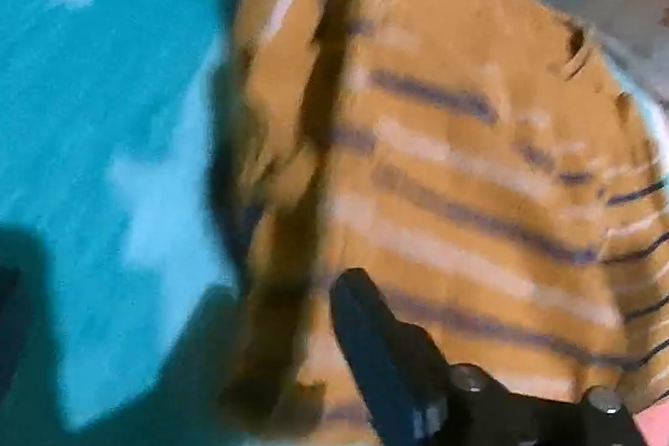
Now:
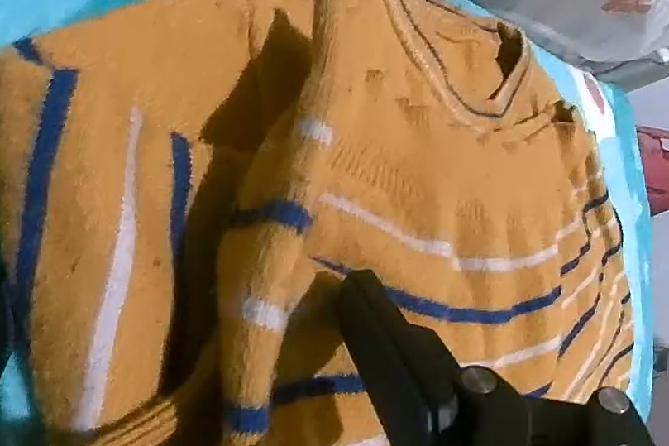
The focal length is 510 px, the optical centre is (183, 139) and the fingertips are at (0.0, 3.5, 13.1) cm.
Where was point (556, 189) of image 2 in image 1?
[608, 137]
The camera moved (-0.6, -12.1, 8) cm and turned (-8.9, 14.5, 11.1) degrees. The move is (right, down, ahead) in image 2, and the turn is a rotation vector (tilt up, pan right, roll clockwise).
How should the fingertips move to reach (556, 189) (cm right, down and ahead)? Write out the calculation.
In image 1: (608, 137)
Lens distortion: too large to triangulate
Depth by eye ≈ 23.3 cm
Right of the camera ≈ 21.3 cm
Down from the camera ≈ 2.9 cm
From the fingertips = (right, down, depth) - fingertips = (21.3, 2.9, 23.3) - (0.0, 3.5, 13.1) = (21.3, -0.6, 10.2) cm
Between the fingers? no
